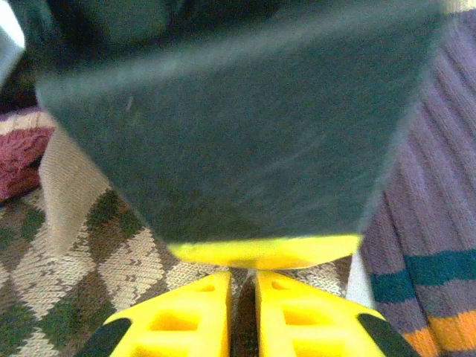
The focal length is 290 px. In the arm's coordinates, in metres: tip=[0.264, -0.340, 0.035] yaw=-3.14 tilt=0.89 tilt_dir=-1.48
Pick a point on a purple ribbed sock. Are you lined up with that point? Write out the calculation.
Purple ribbed sock: pixel (424, 216)
Going straight down, the gripper lands at: (246, 289)
Offset right in the picture ≈ 0.066 m
Offset up in the picture ≈ 0.024 m
Picture right, in the arm's axes = (cos(yaw), sin(yaw)) = (cos(-3.14), sin(-3.14)) = (-1.000, -0.002)
Picture up, in the arm's axes = (-sin(yaw), cos(yaw)) = (0.002, -1.000)
Move = offset right × picture right + offset up × picture up = 0.066 × (-1.000, -0.002) + 0.024 × (0.002, -1.000) = (-0.066, -0.024) m
Goal = tip + move = (0.264, -0.340) + (-0.066, -0.024) = (0.198, -0.364) m
Distance to move = √((-0.066)² + (-0.024)²) = 0.070 m
Lined up (within 0.02 m)? 0.070 ≥ 0.02, so no
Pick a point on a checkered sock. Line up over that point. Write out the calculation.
Checkered sock: pixel (89, 253)
Going straight down, the gripper lands at: (246, 289)
Offset right in the picture ≈ -0.064 m
Offset up in the picture ≈ 0.015 m
Picture right, in the arm's axes = (cos(yaw), sin(yaw)) = (cos(-3.14), sin(-3.14)) = (-1.000, -0.002)
Picture up, in the arm's axes = (-sin(yaw), cos(yaw)) = (0.002, -1.000)
Move = offset right × picture right + offset up × picture up = -0.064 × (-1.000, -0.002) + 0.015 × (0.002, -1.000) = (0.064, -0.015) m
Goal = tip + move = (0.264, -0.340) + (0.064, -0.015) = (0.328, -0.355) m
Distance to move = √(0.064² + (-0.015)²) = 0.066 m
Already lined up (within 0.02 m)? 0.066 ≥ 0.02, so no
